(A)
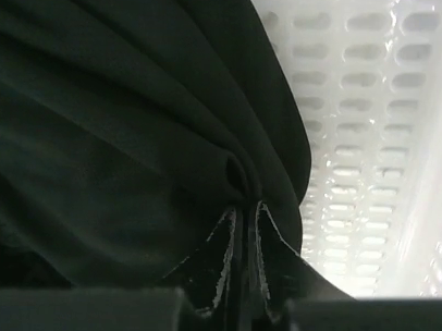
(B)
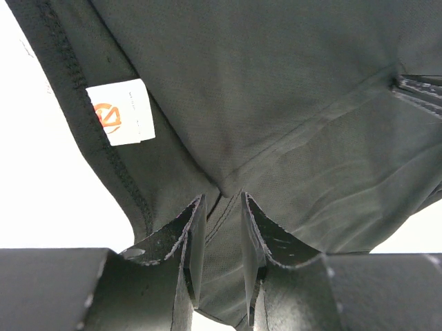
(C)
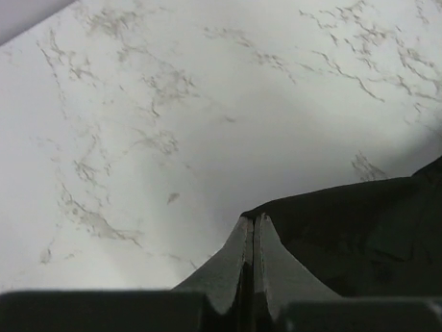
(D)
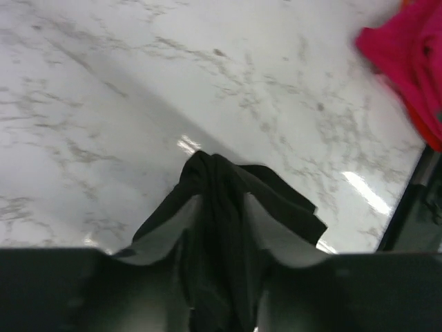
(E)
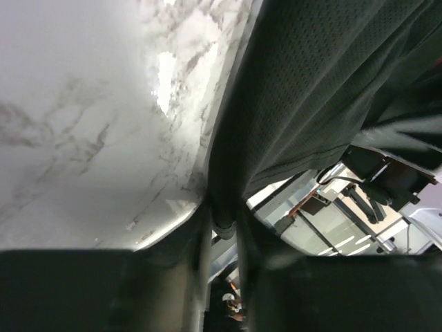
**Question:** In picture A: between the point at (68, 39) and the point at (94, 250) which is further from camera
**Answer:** the point at (94, 250)

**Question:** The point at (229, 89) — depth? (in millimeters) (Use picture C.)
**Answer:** It's 302 mm away.

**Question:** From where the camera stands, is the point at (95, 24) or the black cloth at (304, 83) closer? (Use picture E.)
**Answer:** I'd say the point at (95, 24).

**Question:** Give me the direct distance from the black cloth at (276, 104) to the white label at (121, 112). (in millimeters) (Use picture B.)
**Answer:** About 92 mm apart.

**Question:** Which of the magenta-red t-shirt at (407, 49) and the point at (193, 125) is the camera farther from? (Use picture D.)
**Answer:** That would be the magenta-red t-shirt at (407, 49).

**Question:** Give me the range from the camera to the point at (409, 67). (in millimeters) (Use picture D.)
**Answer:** It's roughly 386 mm from the lens.

